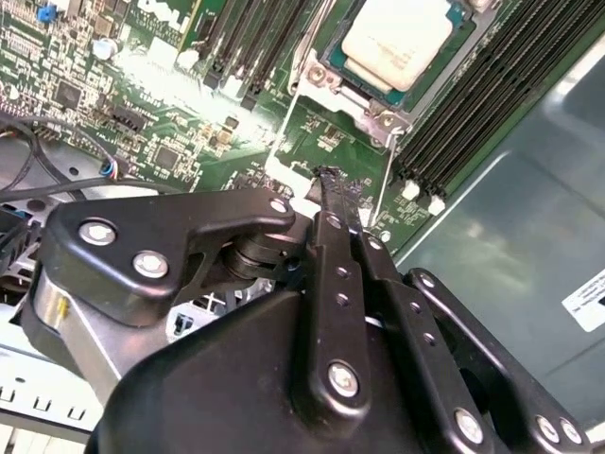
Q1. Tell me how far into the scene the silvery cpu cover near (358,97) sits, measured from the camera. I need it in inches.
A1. I'd estimate 7.8 inches.

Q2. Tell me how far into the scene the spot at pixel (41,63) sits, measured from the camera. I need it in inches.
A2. I'd estimate 7.5 inches.

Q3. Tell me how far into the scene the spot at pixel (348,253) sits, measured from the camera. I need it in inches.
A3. I'd estimate 4.2 inches.

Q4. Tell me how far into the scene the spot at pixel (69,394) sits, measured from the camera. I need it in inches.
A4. I'd estimate 8.2 inches.

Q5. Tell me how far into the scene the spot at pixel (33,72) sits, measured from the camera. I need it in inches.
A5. I'd estimate 7.6 inches.

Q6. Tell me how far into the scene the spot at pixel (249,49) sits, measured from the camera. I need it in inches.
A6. I'd estimate 7.3 inches.

